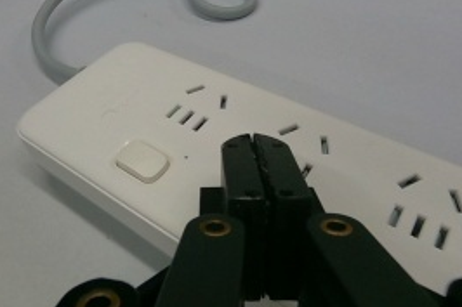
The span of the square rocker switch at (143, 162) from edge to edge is 1.2 centimeters.
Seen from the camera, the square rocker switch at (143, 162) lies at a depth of 12.6 centimeters.
